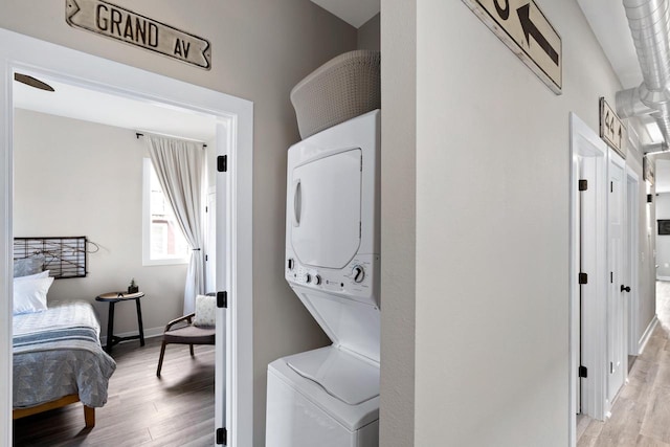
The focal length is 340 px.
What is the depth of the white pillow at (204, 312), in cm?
338.7
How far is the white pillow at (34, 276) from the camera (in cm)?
350.0
